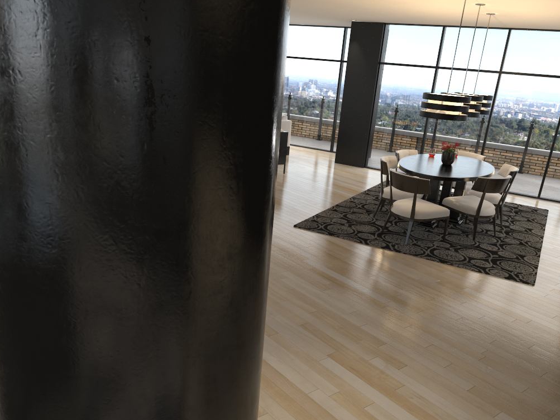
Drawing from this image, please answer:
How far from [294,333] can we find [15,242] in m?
2.75

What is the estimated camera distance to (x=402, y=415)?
9.07 feet

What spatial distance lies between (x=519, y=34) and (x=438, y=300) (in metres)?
6.21

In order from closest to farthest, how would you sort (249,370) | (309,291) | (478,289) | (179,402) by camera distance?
(179,402) → (249,370) → (309,291) → (478,289)

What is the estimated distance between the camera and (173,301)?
1.10 m

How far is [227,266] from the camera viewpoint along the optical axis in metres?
1.14

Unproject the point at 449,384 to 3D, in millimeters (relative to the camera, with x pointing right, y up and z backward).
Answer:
(1101, -1130, -3102)

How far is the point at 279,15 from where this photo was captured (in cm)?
108

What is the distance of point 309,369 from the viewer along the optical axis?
10.3 feet

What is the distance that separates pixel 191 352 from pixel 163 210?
36cm

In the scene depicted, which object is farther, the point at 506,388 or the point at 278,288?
the point at 278,288

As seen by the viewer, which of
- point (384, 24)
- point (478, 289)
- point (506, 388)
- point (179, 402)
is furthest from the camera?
point (384, 24)

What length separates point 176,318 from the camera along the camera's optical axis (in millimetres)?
1113

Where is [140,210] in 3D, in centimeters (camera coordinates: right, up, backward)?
(-29, 0, -102)

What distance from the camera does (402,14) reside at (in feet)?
26.6

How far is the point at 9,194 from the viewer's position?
3.34 ft

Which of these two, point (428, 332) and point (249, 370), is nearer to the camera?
point (249, 370)

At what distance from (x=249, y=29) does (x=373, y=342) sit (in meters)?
2.95

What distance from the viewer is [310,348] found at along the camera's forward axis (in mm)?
3396

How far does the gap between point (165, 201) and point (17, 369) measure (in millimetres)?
566

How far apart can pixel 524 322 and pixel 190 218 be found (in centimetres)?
386

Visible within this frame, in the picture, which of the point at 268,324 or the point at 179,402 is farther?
the point at 268,324

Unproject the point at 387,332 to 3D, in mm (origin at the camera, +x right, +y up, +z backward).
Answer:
(826, -936, -3707)
